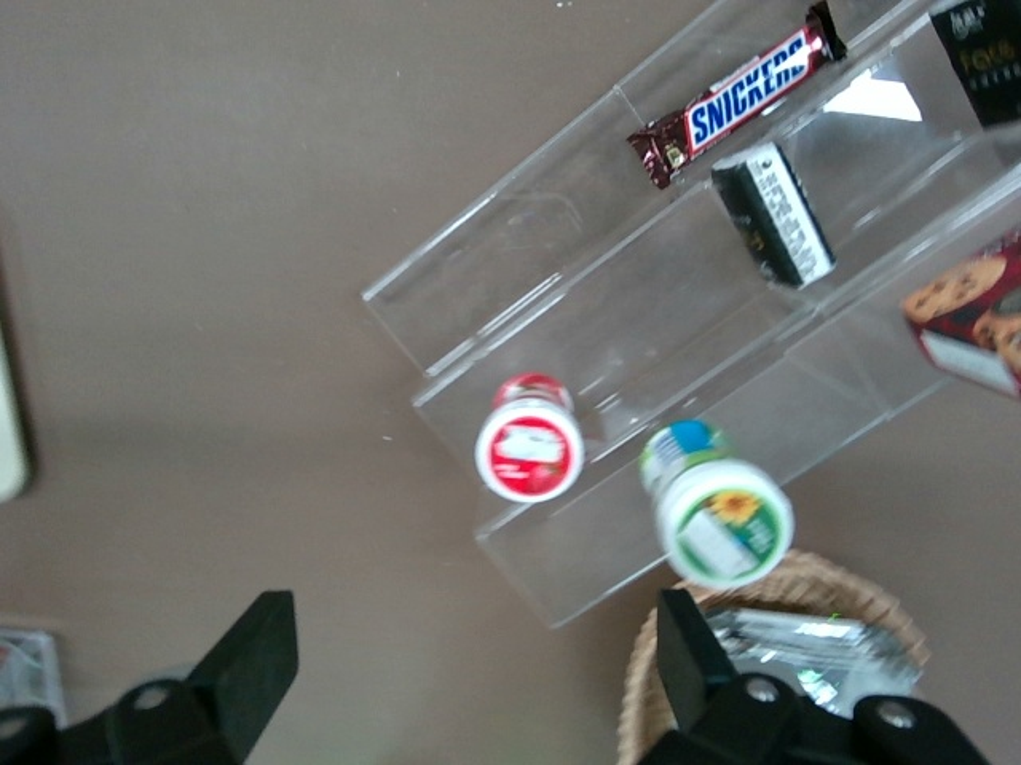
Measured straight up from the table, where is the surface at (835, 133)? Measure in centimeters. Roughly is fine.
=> 3 centimetres
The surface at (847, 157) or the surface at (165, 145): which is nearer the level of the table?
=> The surface at (165, 145)
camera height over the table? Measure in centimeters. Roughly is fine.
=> 47 centimetres
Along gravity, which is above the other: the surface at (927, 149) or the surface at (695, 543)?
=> The surface at (695, 543)
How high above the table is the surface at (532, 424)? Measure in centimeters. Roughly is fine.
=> 17 centimetres
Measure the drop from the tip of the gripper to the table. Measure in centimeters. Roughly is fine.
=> 34 centimetres
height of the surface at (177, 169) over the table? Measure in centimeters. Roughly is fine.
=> 0 centimetres
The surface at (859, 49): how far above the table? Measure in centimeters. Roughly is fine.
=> 2 centimetres
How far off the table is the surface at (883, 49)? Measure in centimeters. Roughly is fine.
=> 3 centimetres
